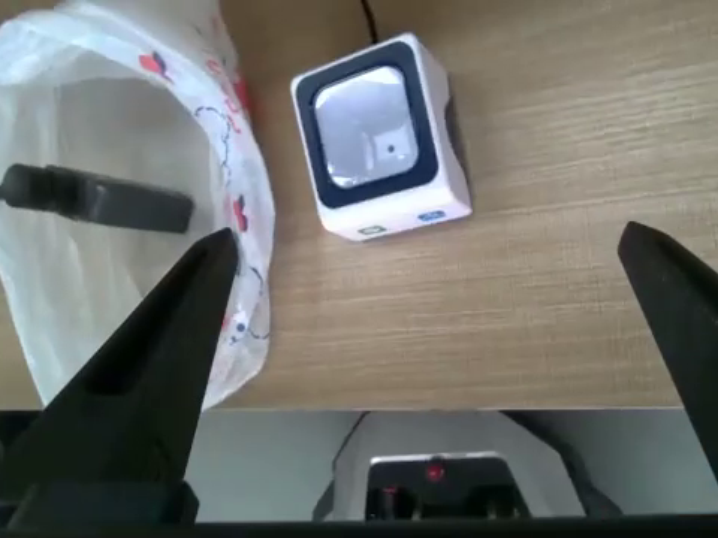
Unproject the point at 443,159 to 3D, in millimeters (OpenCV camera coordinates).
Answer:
(53, -69, 299)

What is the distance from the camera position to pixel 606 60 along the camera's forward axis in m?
0.31

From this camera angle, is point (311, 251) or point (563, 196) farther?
point (311, 251)

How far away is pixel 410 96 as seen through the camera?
304mm

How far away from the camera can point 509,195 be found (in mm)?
332

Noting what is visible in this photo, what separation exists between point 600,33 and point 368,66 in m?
0.16

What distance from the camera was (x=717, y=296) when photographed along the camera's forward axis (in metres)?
0.09

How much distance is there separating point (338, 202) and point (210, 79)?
0.14m

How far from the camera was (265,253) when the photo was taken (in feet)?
1.23

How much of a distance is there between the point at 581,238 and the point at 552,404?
0.363 ft

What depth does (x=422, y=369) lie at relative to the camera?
0.35m

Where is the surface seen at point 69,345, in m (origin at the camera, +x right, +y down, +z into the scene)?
(-0.231, 0.062, 0.400)

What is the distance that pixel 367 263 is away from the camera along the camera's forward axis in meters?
0.38

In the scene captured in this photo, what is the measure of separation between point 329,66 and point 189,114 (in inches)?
7.41

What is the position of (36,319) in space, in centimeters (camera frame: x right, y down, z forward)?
(-25.1, 3.9, 39.2)

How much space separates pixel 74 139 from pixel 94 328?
0.17 meters

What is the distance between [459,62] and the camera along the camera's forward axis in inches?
13.89

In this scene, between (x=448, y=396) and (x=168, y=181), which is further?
(x=168, y=181)

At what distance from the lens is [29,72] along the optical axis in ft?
1.29

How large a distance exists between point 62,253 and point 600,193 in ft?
1.41
